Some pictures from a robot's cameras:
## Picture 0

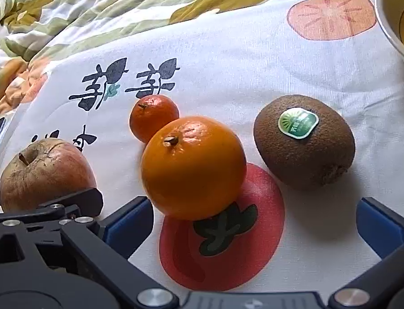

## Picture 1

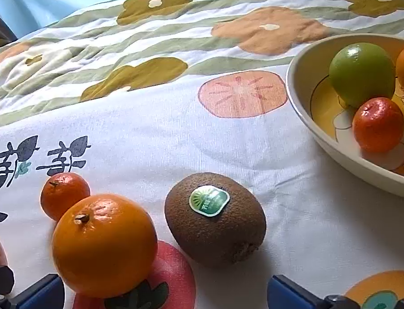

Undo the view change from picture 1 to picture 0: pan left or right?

right

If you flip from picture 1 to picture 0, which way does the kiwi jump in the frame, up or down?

up

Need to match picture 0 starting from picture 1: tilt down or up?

down

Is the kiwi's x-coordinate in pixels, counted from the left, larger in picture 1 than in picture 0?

no

